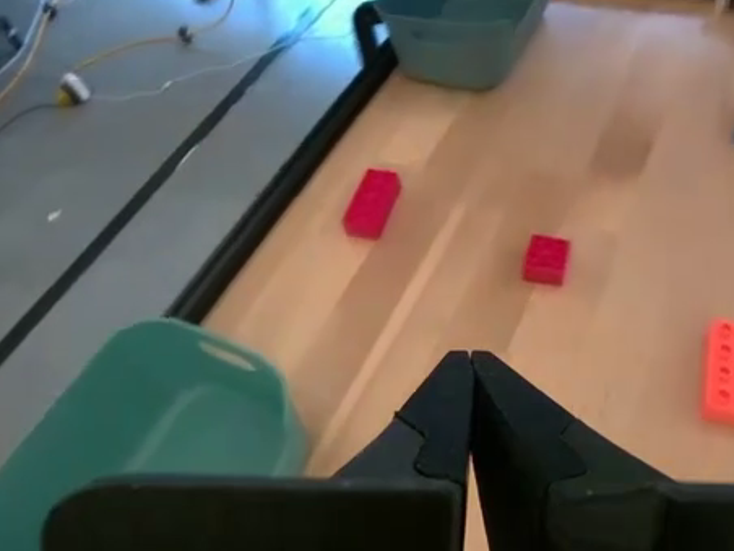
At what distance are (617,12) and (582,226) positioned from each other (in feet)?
1.06

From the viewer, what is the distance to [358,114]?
0.57m

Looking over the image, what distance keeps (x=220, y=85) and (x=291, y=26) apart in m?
0.51

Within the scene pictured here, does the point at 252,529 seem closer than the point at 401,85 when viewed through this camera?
Yes

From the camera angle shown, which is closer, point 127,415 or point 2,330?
point 127,415

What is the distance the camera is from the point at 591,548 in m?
0.04

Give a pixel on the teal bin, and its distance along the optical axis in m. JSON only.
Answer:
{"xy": [107, 436], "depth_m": 0.372}

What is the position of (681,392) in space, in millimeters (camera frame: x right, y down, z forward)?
(209, 78, 327)

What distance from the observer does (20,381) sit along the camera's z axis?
1604 millimetres

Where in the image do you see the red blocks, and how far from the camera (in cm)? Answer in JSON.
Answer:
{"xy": [372, 202], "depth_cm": 46.7}

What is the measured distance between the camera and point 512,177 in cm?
46.9

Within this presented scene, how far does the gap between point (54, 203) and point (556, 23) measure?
2.10 metres

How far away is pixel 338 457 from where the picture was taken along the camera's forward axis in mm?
361

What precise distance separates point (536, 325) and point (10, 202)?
2410 millimetres

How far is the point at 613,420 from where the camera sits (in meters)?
0.33

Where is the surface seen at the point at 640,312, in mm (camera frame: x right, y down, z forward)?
(201, 27, 366)

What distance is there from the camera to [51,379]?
1582 mm

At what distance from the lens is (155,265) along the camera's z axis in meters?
1.79

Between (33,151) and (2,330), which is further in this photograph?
(33,151)
